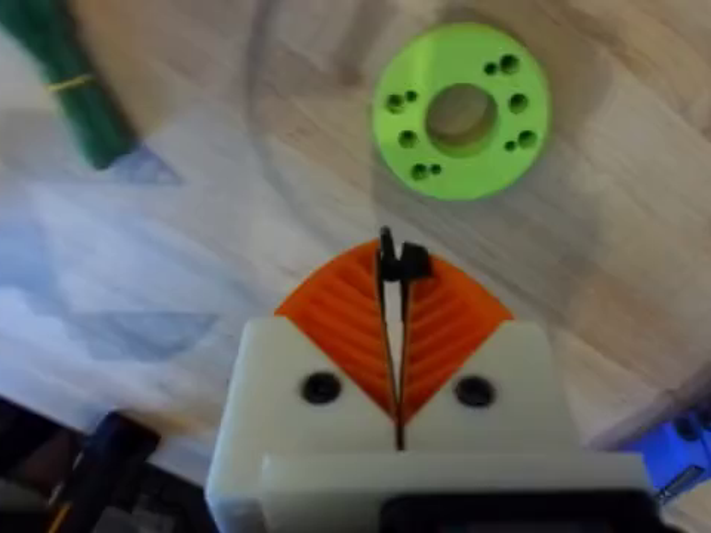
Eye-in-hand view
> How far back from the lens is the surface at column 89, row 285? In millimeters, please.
369 mm.
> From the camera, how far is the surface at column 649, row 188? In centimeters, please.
30.3 cm.
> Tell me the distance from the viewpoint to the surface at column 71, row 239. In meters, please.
0.352 m.
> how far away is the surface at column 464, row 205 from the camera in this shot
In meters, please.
0.317 m.
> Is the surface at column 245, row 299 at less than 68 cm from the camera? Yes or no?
Yes.
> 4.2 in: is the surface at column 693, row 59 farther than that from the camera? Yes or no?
Yes.
